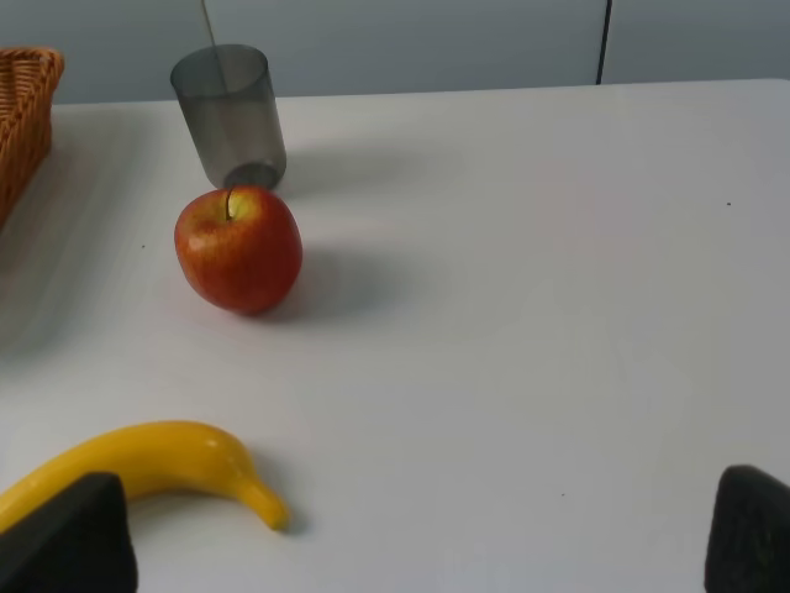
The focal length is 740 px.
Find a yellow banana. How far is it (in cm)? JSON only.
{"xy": [148, 463], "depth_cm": 38.1}
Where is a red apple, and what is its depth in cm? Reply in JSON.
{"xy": [237, 248], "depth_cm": 44.5}
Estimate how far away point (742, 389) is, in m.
0.426
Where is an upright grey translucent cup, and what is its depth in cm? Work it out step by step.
Location: (227, 113)
Edge pixels: (189, 128), (276, 110)
Size in pixels = sqrt((276 - 189)^2 + (128 - 110)^2) = 89 px
Physical size: about 6.4 cm
Distance = focal length * physical size / size in pixels = 740 * 6.4 / 89 = 53.2 cm
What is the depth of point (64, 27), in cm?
86.8
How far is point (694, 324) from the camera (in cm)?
46.2
